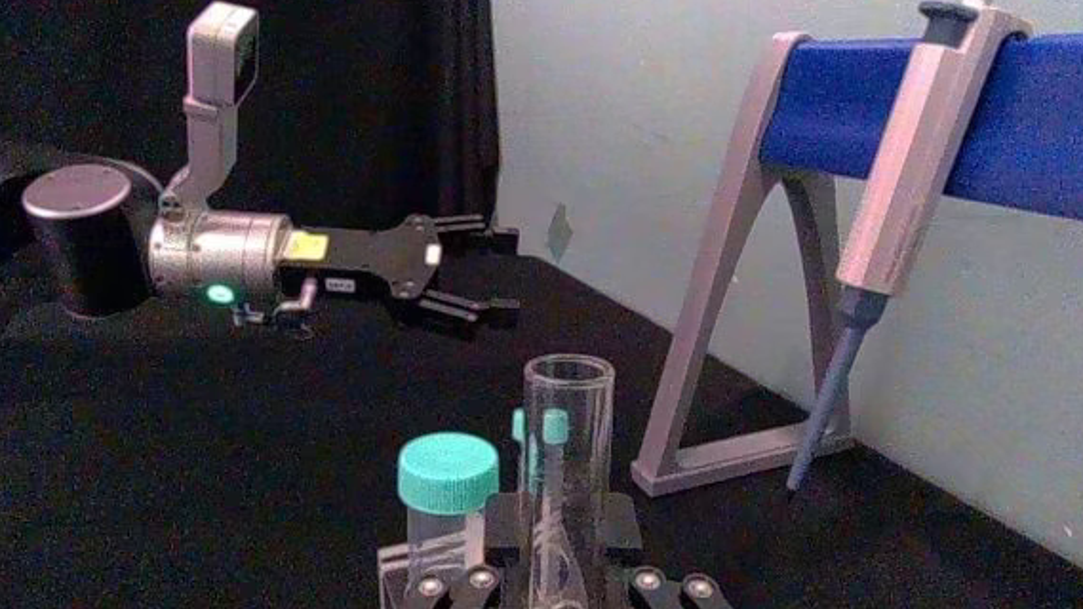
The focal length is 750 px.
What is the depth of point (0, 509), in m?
0.438
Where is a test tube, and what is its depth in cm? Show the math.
Location: (552, 410)
Edge pixels: (530, 509), (601, 512)
Apparent span = sqrt((601 - 530)^2 + (512 - 509)^2) = 71 px
True span: about 1.3 cm
Distance = focal length * true span / apparent span = 750 * 1.3 / 71 = 13.7 cm
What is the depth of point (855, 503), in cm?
45.4
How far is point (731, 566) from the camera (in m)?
0.395
